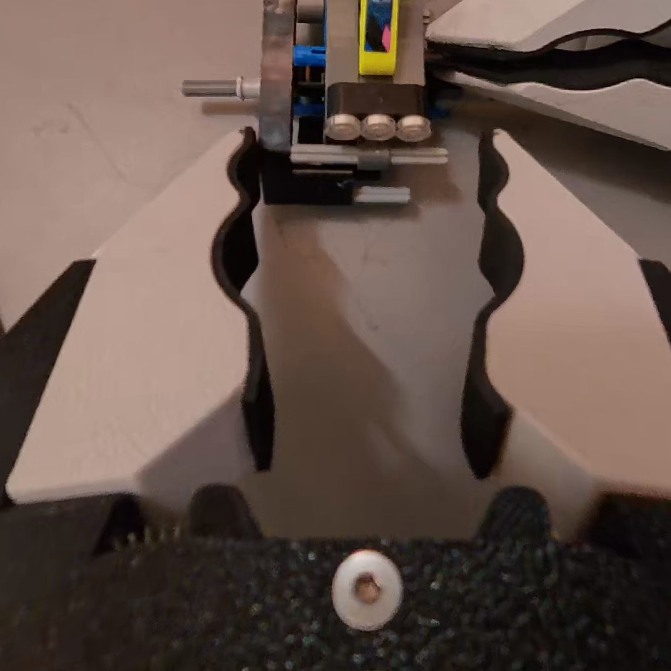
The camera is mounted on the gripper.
[INFO] estimated 3D distance, point (668, 10) to the small brick assembly at (340, 58): 0.072 meters
[INFO] the small brick assembly at (340, 58) depth: 0.124 meters
[INFO] viewer distance to point (569, 277): 0.088 meters
[INFO] point (133, 358) / point (569, 277) distance: 0.064 meters
[INFO] point (640, 469) to point (375, 644) straight line: 0.035 meters
[INFO] viewer distance to point (640, 469): 0.067 meters
